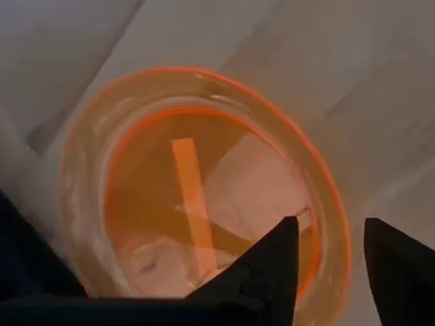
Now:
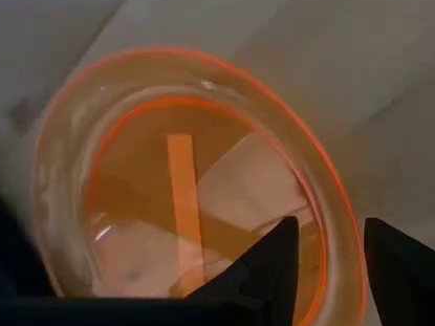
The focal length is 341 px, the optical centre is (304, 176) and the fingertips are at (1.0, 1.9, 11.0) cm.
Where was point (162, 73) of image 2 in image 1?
[164, 88]
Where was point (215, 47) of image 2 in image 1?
[206, 61]
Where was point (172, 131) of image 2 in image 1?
[176, 137]
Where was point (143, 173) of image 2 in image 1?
[152, 177]
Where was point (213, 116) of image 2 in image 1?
[209, 120]
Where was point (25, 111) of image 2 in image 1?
[41, 136]
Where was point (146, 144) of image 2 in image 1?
[153, 151]
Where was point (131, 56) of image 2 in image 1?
[136, 76]
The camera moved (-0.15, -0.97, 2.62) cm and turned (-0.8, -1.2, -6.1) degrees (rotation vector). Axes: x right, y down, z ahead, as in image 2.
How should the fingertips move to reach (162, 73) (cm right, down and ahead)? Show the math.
In image 1: (164, 88)
Lens distortion: small
With the camera's turn undone = (164, 88) rotated by (0.8, 1.2, 6.1) degrees = (182, 70)
Parallax in x = 182 − 162 = 20 px
Pixels from centre = 182 − 304 = -122 px
Depth = (focal length × move right − pixels from centre × move ahead) ÷ parallax = (341 × (-0.15) − (-122) × 2.62) ÷ 20 = (-51.15 − (-319.64)) ÷ 20 = 268.49 ÷ 20 = 13.4 cm
Right of the camera = (x − centre x) × depth ÷ focal length = (162 − 304) × 13.4 ÷ 341 = -5.6 cm
Down from the camera = (y − centre y) × depth ÷ focal length = (73 − 176) × 13.4 ÷ 341 = -4.0 cm
Offset = (right, down, depth) − fingertips = (-5.6, -4.0, 13.4) − (1.0, 1.9, 11.0) = (-6.6, -5.9, 2.4) cm
Is that point where the fingertips would close? no
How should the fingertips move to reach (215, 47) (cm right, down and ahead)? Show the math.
In image 1: (206, 61)
Lens distortion: small
With the camera's turn undone = (206, 61) rotated by (0.8, 1.2, 6.1) degrees = (226, 47)
Parallax in x = 226 − 215 = 11 px
Pixels from centre = 226 − 304 = -78 px
Depth = (focal length × move right − pixels from centre × move ahead) ÷ parallax = (341 × (-0.15) − (-78) × 2.62) ÷ 11 = (-51.15 − (-204.36)) ÷ 11 = 153.21 ÷ 11 = 13.9 cm
Right of the camera = (x − centre x) × depth ÷ focal length = (215 − 304) × 13.9 ÷ 341 = -3.6 cm
Down from the camera = (y − centre y) × depth ÷ focal length = (47 − 176) × 13.9 ÷ 341 = -5.3 cm
Offset = (right, down, depth) − fingertips = (-3.6, -5.3, 13.9) − (1.0, 1.9, 11.0) = (-4.6, -7.2, 2.9) cm
Is that point where the fingertips would close? no
